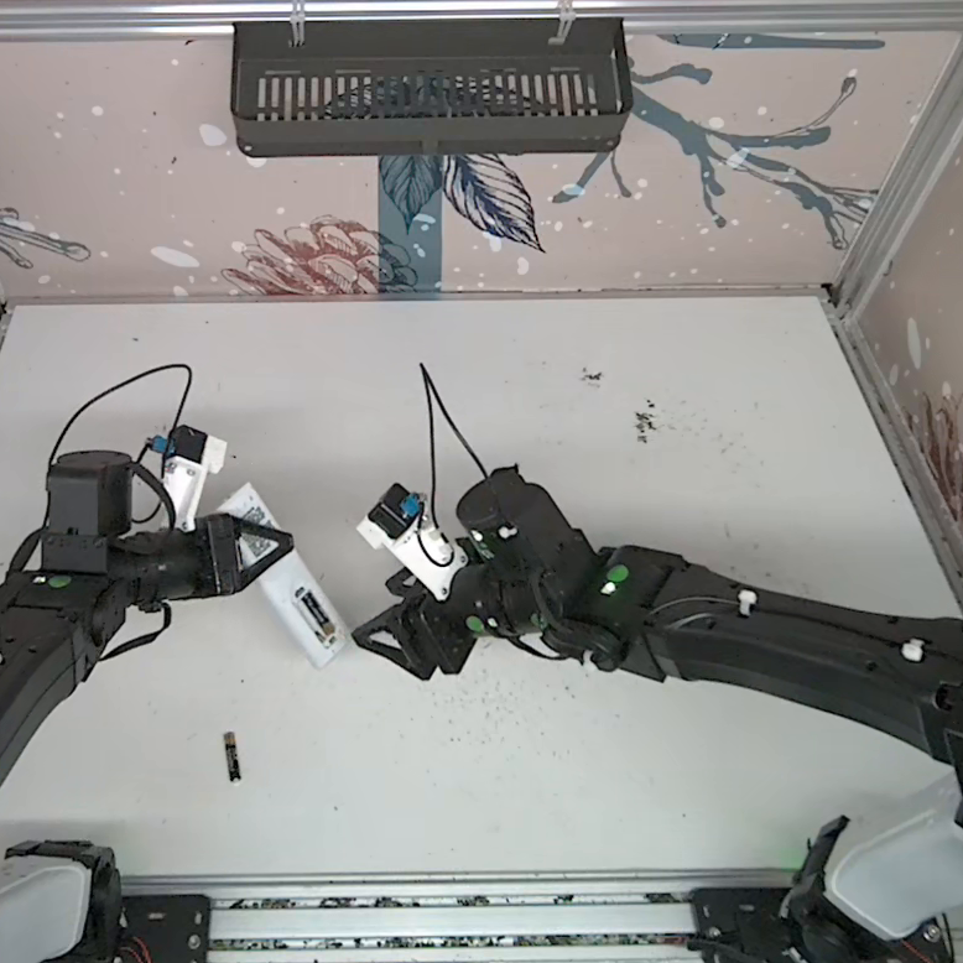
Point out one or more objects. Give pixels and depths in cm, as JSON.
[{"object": "aluminium front rail", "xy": [394, 943], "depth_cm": 76.1}]
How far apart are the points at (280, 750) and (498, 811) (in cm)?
21.1
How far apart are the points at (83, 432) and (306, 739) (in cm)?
39.2
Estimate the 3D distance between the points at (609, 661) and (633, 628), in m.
0.035
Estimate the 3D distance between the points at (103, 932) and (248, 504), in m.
0.343
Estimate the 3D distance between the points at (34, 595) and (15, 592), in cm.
1.4
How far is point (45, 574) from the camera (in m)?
0.653
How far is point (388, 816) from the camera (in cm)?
82.6
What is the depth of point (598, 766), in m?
0.842
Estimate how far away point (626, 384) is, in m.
1.144
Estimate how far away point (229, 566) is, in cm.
76.3
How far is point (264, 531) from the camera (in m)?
0.805
